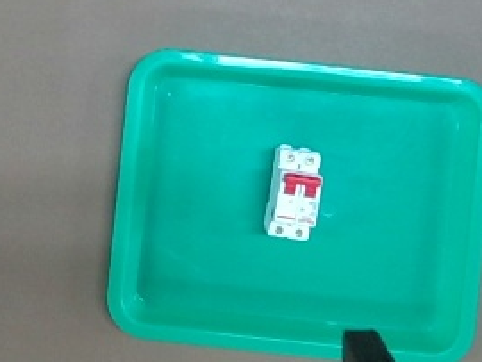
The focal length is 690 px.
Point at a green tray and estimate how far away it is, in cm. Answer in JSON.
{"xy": [388, 261], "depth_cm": 64.7}
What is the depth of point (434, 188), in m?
0.644
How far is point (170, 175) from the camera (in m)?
0.652
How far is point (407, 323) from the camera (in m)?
0.647
